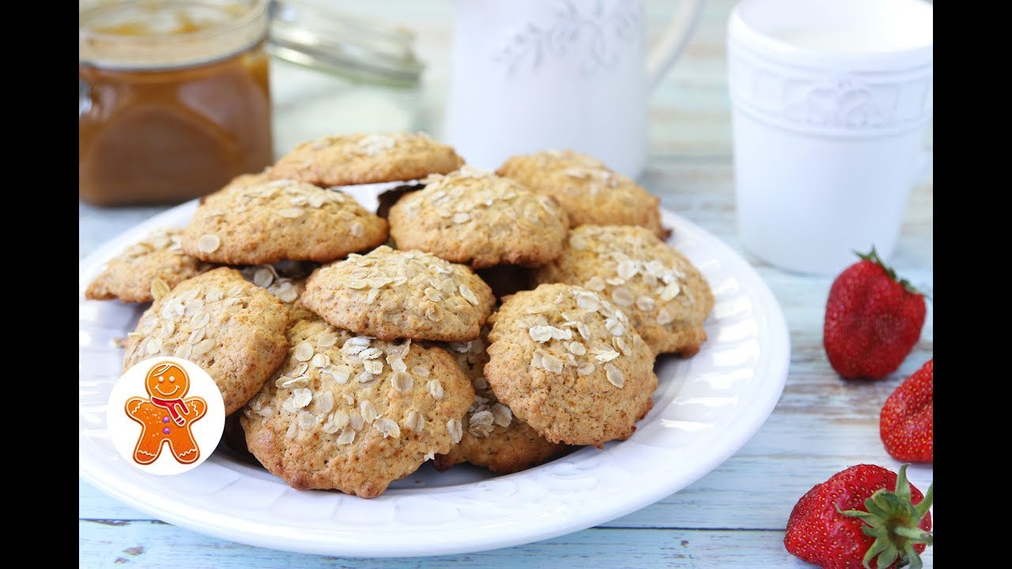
Q1. In the actual world, the red strawberry at [861, 521] is how far from the white ceramic plate at [463, 492]?
1) 0.069 meters
2) 0.122 meters
A1. 2)

Q2. Straight-line distance, the spot at [679, 410] to the oatmeal cookie at [355, 411]?
1) 0.110 meters
2) 0.170 meters
3) 0.071 meters
A2. 1)

Q3. how far is the spot at [173, 444] from the spot at [605, 466] in real life
1) 0.019 meters
2) 0.134 meters
3) 0.037 meters
4) 0.070 meters
A3. 2)

Q4. Say the depth of the white ceramic plate.
1) 0.321 meters
2) 0.661 meters
3) 0.948 meters
4) 0.461 meters
A4. 4)

Q5. The spot at [605, 466] — depth?
1) 0.470 meters
2) 0.220 meters
3) 0.048 meters
4) 0.103 meters
A5. 1)

Q6. I want to know how far the oatmeal cookie at [355, 411] is from the camera.
1) 0.253 meters
2) 0.843 meters
3) 0.462 meters
A6. 3)

